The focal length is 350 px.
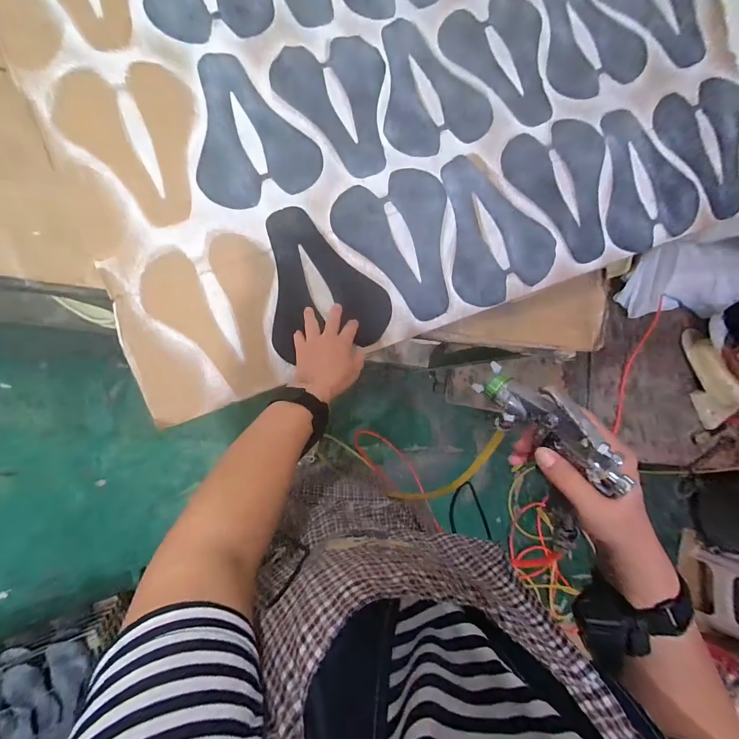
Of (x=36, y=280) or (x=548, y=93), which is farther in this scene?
(x=548, y=93)

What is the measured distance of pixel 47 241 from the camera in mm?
491

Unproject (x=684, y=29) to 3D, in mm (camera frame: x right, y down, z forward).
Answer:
(587, -634, 656)

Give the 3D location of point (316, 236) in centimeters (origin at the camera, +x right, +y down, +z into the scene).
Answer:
(-8.2, -20.6, 54.5)

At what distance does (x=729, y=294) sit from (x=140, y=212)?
2039mm

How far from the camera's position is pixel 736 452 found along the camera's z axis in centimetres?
155.4

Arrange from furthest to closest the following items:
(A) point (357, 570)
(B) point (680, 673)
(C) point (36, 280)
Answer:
1. (C) point (36, 280)
2. (B) point (680, 673)
3. (A) point (357, 570)

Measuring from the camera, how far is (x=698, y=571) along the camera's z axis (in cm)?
151.3

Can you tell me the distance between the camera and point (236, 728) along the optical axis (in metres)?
0.17

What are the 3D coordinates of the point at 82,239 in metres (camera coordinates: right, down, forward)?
(-0.410, -0.185, 0.502)

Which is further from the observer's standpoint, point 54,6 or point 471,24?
point 471,24

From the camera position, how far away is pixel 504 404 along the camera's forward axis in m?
0.32

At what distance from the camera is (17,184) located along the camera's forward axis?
479mm

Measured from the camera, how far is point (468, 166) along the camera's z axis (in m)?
0.59

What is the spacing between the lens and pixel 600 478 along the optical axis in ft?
0.88

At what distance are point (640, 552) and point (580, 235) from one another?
53.7 cm

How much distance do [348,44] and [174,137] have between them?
33.8cm

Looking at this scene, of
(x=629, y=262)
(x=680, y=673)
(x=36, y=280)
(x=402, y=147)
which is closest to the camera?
(x=680, y=673)

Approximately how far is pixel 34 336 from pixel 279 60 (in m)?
1.11

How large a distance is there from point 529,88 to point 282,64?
439 millimetres

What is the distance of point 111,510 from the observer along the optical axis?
1.10 metres

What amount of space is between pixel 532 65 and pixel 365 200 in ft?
1.39

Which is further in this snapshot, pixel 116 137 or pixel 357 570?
pixel 116 137
